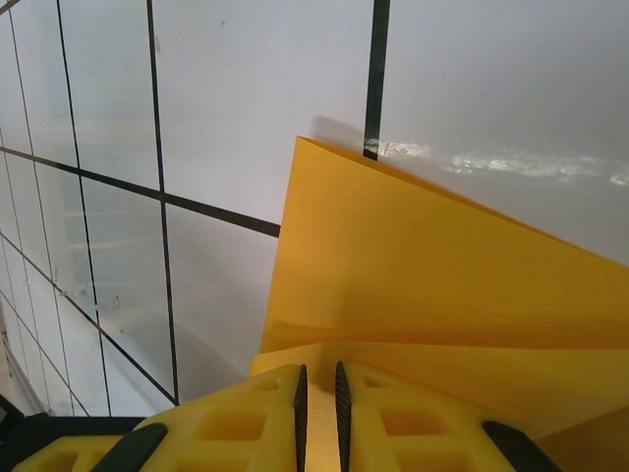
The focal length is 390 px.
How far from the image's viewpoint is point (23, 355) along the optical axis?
1.638 feet

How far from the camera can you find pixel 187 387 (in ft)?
0.57

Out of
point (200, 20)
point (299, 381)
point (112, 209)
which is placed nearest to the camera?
point (299, 381)

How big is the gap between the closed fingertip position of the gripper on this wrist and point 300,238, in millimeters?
36

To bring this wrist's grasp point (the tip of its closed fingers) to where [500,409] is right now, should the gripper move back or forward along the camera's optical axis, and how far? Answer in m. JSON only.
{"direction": "back", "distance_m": 0.021}

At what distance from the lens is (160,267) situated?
0.17 meters

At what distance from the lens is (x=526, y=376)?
6.8 centimetres

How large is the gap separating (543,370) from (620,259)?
0.073 feet

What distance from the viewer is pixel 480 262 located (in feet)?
0.23

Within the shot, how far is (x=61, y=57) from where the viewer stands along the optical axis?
209mm

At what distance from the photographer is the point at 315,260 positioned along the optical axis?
9.7 centimetres

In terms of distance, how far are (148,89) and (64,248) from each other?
18.0 centimetres

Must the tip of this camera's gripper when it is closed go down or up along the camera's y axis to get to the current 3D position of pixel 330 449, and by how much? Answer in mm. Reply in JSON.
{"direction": "down", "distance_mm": 21}

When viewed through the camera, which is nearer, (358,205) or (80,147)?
(358,205)

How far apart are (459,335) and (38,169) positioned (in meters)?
0.32

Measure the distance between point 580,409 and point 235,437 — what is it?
60mm

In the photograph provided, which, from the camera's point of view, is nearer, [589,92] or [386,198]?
[589,92]

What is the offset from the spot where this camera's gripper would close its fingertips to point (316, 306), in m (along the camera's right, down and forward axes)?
(-0.001, -0.018, 0.006)

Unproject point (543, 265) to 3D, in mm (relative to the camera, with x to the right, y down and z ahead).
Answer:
(39, 4, 65)

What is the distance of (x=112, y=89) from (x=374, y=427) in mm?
177

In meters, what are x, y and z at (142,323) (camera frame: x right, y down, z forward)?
(-0.087, 0.042, 0.196)

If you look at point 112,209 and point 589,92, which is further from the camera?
point 112,209

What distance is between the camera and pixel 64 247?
0.894 feet

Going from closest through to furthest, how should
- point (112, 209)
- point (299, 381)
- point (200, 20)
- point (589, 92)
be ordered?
point (589, 92) → point (299, 381) → point (200, 20) → point (112, 209)

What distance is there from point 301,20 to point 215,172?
0.06 m

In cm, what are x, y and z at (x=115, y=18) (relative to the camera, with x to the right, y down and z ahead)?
(-8.1, -9.1, 15.7)

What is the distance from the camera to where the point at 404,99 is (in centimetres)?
7.9
